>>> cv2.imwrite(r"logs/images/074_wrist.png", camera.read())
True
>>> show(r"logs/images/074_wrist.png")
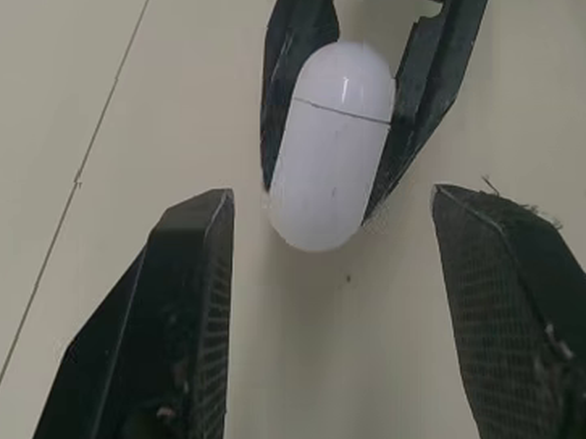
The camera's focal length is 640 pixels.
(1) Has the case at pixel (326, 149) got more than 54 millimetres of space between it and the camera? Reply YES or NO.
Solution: YES
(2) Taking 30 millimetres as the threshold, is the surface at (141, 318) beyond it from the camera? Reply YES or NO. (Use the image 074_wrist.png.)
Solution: YES
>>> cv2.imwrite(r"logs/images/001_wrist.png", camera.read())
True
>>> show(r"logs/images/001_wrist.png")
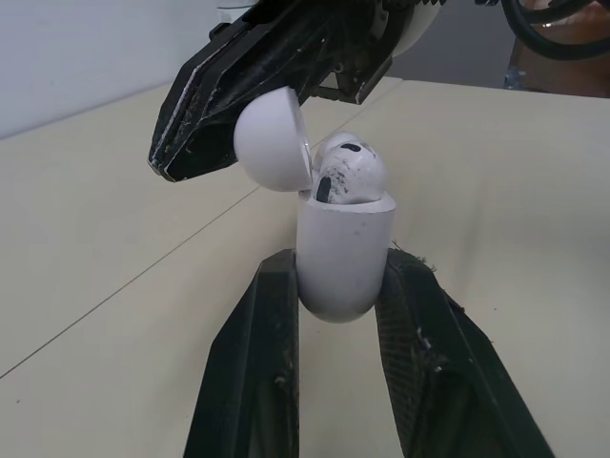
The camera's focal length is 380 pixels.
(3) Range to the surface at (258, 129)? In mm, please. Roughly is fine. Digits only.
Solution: 72
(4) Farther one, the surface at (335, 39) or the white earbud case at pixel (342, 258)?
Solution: surface at (335, 39)
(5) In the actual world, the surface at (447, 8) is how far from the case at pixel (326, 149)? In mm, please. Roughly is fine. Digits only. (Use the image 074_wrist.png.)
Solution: 48
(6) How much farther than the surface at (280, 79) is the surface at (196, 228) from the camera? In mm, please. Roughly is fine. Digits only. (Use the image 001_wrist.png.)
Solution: 216
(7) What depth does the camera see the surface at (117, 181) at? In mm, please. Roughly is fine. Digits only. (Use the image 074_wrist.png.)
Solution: 286
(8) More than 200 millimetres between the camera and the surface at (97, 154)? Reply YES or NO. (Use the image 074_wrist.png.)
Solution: YES
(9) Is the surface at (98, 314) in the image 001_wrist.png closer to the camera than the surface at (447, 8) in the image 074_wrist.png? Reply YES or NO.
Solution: NO
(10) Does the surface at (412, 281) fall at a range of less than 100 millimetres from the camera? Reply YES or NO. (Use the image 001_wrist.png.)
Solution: YES
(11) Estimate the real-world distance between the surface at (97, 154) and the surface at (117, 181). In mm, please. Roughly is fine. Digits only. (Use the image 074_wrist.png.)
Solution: 20
